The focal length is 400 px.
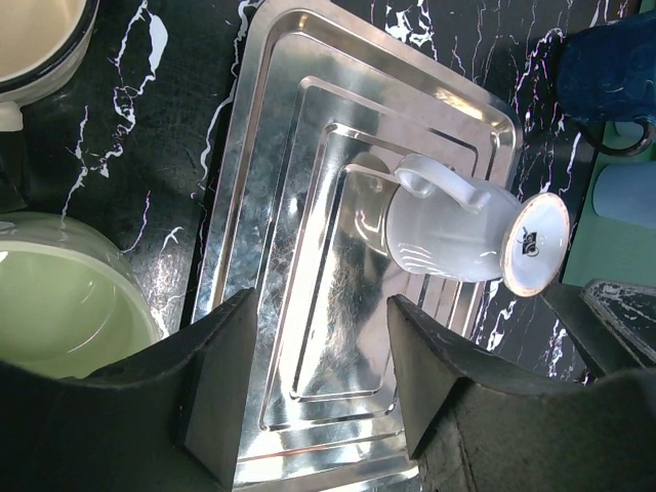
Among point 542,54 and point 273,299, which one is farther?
point 542,54

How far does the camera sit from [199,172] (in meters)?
0.225

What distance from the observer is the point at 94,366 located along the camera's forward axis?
213mm

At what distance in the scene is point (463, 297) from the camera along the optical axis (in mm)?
366

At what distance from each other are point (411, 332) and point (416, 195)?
0.182 m

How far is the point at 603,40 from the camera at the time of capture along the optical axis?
336 millimetres

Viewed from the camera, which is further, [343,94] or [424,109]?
[424,109]

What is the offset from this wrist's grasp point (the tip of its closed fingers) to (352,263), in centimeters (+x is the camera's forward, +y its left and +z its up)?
(14.5, -1.8, 0.9)

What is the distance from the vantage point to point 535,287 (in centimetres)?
25.1

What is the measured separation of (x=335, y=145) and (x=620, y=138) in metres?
0.383

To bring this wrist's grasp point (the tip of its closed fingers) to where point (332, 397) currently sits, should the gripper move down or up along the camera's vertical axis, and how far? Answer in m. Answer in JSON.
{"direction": "down", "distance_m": 0.096}

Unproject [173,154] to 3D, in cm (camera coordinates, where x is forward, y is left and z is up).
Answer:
(21.6, 8.4, 5.2)

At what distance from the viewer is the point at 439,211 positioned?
265 millimetres

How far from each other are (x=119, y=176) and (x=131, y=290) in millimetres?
94

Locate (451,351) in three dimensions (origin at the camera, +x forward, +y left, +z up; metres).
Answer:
(0.091, -0.028, -0.023)

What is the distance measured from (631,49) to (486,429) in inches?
15.15

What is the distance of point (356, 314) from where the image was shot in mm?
307

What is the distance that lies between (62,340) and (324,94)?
20.5cm

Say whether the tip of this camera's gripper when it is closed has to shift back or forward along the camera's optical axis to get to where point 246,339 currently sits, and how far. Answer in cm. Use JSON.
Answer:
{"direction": "back", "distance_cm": 2.0}

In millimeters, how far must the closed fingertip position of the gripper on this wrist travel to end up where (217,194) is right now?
107

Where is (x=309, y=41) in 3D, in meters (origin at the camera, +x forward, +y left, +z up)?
(0.240, 0.012, 0.126)

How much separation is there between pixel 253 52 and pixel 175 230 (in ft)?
0.350

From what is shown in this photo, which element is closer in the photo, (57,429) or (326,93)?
(57,429)

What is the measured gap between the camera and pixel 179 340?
9.4 centimetres

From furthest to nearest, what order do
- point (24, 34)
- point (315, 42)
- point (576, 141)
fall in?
point (576, 141) → point (315, 42) → point (24, 34)

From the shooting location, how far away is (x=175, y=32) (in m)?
0.203

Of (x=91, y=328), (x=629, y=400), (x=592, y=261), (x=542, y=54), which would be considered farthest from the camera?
(x=592, y=261)
